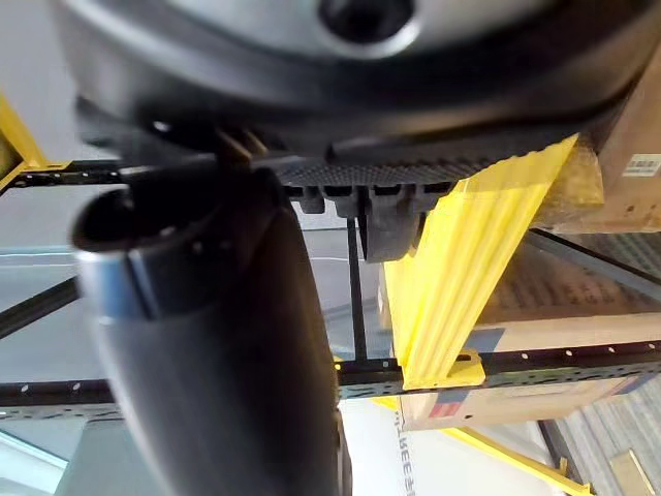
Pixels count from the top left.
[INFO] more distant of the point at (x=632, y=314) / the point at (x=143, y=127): point at (x=632, y=314)
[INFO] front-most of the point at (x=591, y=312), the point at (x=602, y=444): point at (x=591, y=312)
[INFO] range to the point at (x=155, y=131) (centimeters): 6.1
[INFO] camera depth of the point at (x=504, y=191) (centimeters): 13.6
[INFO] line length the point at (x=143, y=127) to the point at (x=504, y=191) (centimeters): 13.4
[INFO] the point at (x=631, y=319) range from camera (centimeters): 46.3
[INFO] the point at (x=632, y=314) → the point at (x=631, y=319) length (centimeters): 0.8
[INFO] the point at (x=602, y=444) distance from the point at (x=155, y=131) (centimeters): 140.2
